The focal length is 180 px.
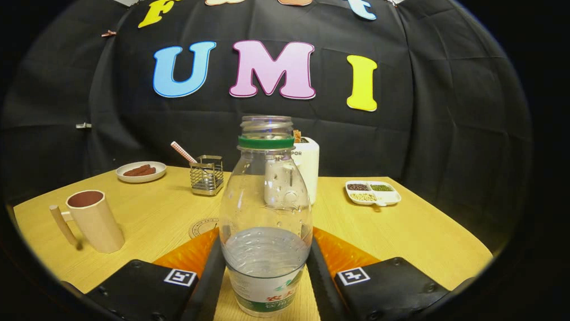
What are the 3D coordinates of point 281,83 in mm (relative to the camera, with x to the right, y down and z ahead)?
(-9, -354, 689)

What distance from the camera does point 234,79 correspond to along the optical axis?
670 mm

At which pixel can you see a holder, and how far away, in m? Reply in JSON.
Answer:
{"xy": [207, 174], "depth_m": 0.454}

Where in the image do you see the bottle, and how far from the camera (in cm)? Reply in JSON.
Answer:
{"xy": [266, 213], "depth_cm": 9.6}

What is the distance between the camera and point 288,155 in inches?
4.09

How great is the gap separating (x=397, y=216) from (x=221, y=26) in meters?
1.06

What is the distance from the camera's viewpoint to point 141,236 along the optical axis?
233mm

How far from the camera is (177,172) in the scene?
590 mm

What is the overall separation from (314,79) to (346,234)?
2.167 feet

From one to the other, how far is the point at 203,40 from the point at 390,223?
1030mm

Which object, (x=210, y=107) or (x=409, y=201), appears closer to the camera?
(x=409, y=201)

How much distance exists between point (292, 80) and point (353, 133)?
1.197ft

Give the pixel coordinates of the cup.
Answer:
(94, 220)

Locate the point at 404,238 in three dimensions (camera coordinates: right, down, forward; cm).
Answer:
(25.0, 18.5, 28.7)

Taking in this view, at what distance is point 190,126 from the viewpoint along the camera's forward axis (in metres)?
0.70

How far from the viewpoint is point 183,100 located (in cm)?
67.2

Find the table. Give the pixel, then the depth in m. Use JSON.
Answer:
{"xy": [410, 231], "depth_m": 0.309}

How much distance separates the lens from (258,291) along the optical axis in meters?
0.10

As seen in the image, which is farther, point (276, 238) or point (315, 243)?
point (315, 243)

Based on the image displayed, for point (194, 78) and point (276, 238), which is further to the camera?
point (194, 78)

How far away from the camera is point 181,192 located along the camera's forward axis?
0.44 m
